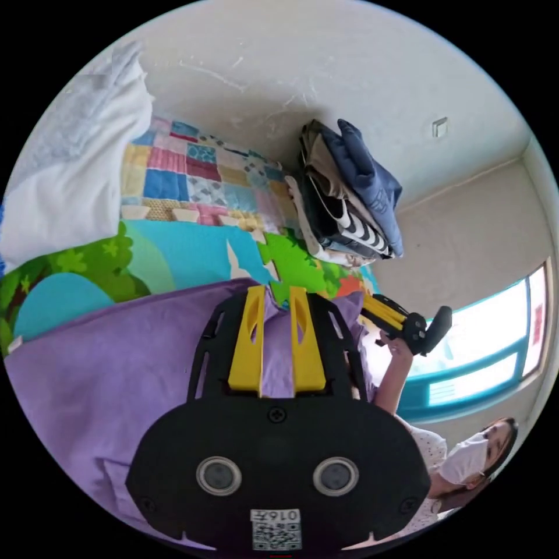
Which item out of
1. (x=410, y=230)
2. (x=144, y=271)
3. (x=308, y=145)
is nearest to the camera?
(x=144, y=271)

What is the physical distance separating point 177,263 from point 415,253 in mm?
2011

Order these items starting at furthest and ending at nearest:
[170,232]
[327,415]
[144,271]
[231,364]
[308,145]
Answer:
[308,145]
[170,232]
[144,271]
[231,364]
[327,415]

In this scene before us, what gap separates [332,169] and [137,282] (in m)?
0.404

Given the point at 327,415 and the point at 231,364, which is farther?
the point at 231,364

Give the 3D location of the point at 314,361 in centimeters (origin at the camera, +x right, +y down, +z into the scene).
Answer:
(1.5, 3.6, 6.9)

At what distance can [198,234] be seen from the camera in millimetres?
232

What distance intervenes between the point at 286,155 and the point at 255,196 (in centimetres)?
28.8

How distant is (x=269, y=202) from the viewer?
1.357ft

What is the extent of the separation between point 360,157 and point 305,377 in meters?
0.420

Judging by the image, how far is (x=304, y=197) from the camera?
46.7 cm

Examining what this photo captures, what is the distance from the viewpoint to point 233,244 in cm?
27.8

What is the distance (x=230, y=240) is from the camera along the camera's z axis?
0.276 meters

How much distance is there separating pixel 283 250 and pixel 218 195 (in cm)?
18.8

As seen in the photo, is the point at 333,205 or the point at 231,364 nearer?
the point at 231,364

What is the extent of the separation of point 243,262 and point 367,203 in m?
0.293

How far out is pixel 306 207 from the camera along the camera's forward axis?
45.8cm

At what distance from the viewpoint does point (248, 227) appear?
0.324m

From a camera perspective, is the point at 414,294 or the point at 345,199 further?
the point at 414,294

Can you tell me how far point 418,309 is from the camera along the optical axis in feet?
4.759

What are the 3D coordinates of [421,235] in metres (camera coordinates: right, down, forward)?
(1.481, -0.513, 1.334)

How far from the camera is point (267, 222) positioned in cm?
37.6

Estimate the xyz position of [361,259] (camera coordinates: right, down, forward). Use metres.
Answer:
(0.314, -0.097, 0.608)
